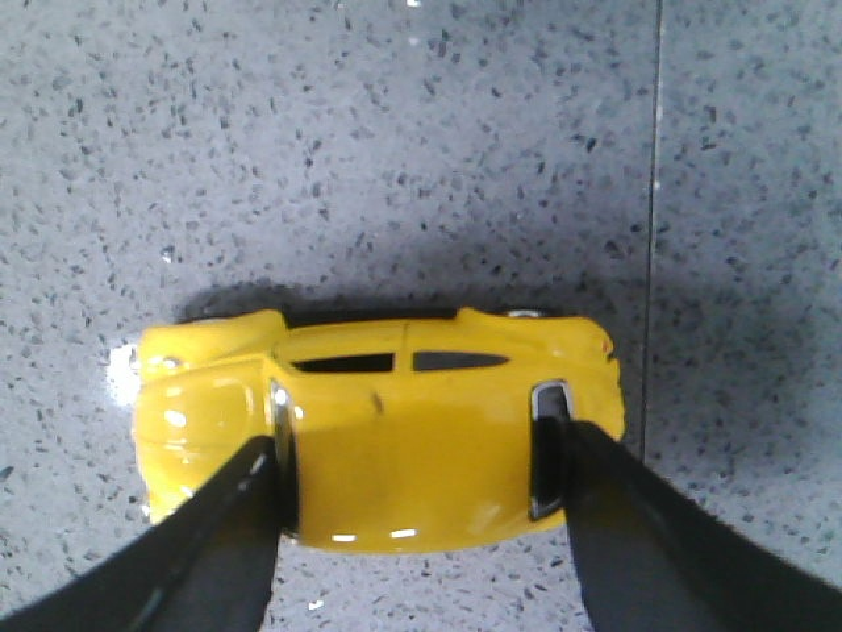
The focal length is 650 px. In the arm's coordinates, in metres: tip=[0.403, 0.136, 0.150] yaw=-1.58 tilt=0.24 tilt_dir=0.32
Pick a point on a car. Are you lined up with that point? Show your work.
Car: pixel (416, 428)
Where the gripper would land: (433, 478)
Error right in the picture ~ -0.002 m
Error up in the picture ~ 0.010 m
Picture right, in the arm's axes = (cos(yaw), sin(yaw)) = (cos(-1.58), sin(-1.58)) = (-0.009, -1.000)
Picture up, in the arm's axes = (-sin(yaw), cos(yaw)) = (1.000, -0.009)
Move = error right * picture right + error up * picture up = -0.002 * (-0.009, -1.000) + 0.010 * (1.000, -0.009) = (0.010, 0.002) m
Goal = tip + move = (0.403, 0.136) + (0.010, 0.002) = (0.413, 0.138) m
Length of the move = sqrt(0.010**2 + 0.002**2) = 0.010 m
Lined up (within 0.02 m)? 0.010 < 0.02, so yes
